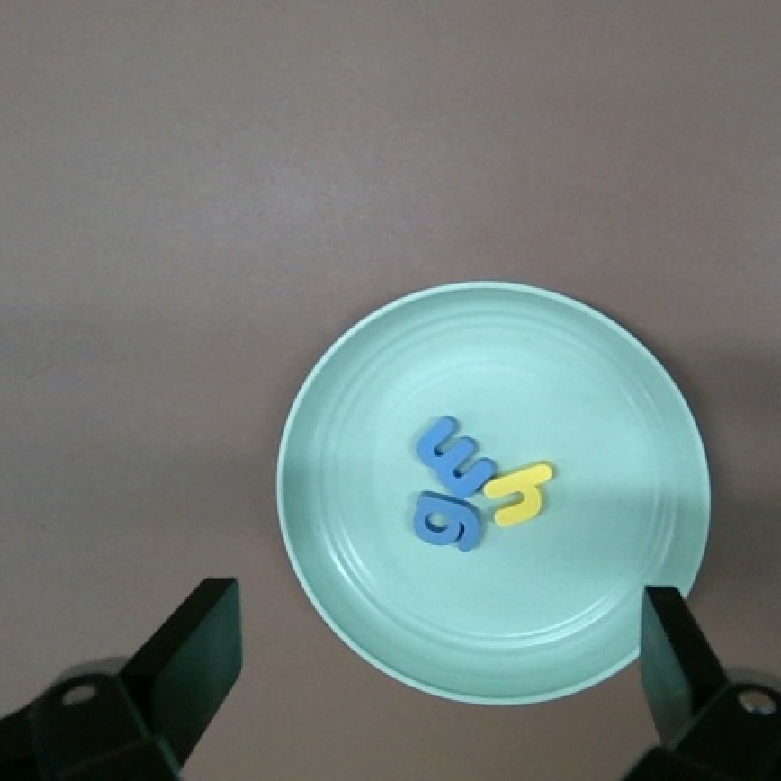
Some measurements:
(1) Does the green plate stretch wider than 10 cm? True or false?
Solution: true
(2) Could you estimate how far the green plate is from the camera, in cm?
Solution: about 34.2 cm
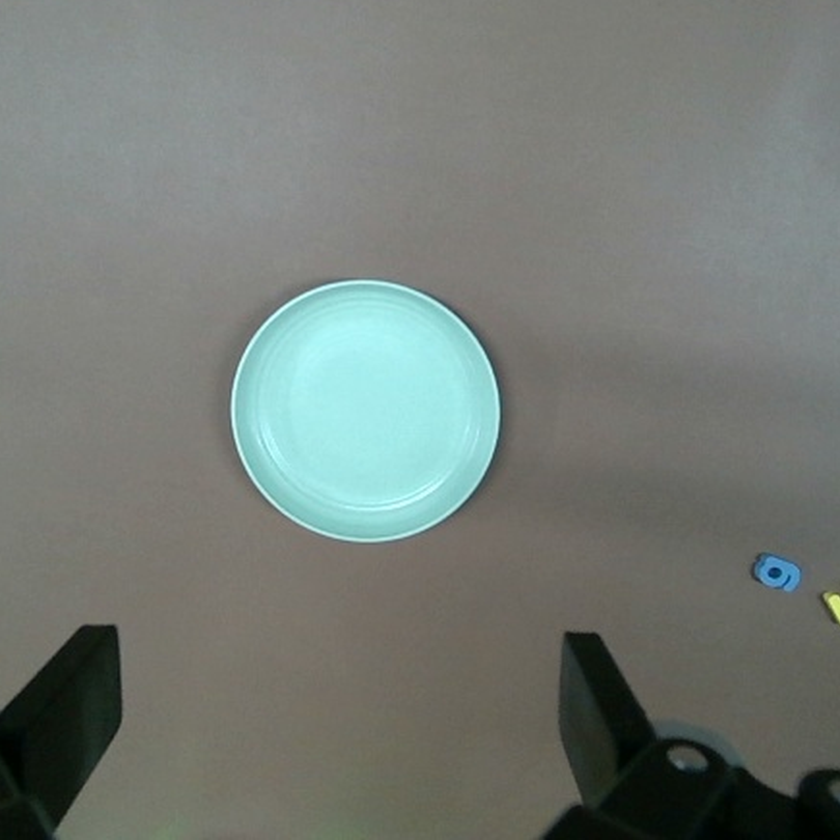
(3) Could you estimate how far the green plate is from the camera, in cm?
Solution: about 57.5 cm
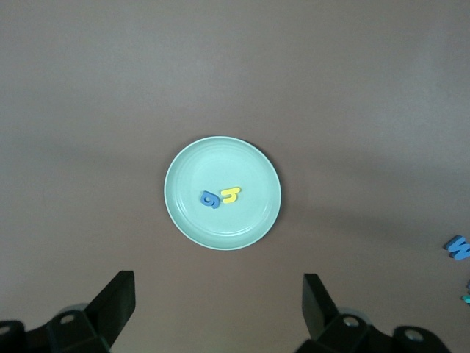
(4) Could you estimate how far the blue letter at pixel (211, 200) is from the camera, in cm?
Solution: about 49.9 cm
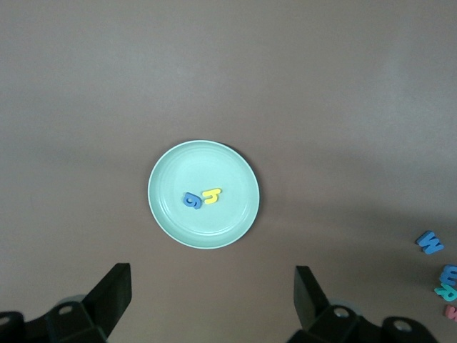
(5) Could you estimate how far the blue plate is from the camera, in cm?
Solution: about 49.9 cm
